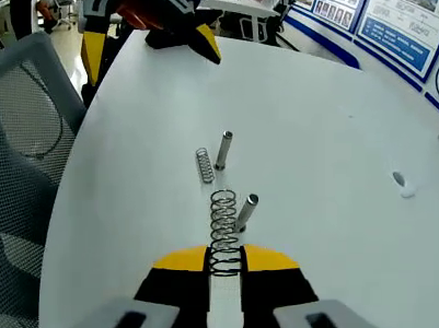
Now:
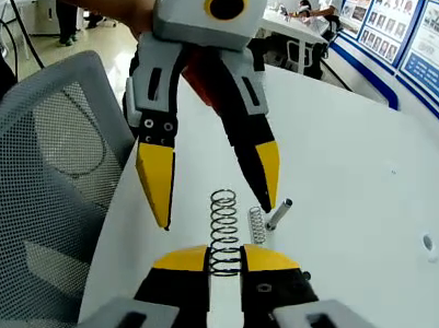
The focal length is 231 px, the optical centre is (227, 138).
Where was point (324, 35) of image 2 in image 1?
[276, 8]
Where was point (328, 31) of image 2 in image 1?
[280, 4]
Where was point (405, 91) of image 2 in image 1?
[365, 54]
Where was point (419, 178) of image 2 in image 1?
[384, 124]
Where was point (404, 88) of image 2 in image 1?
[363, 51]
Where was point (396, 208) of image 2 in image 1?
[361, 149]
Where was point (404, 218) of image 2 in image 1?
[371, 158]
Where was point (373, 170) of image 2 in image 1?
[332, 117]
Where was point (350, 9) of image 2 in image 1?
out of view
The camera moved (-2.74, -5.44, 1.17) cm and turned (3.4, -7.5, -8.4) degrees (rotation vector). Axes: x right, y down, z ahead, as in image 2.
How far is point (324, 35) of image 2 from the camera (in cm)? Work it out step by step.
Match in image 1: (276, 8)
Lens distortion: too large to triangulate
Estimated depth ≈ 226.2 cm
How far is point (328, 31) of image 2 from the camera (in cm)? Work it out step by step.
Match in image 1: (280, 4)
Lens distortion: too large to triangulate
Estimated depth ≈ 226.3 cm
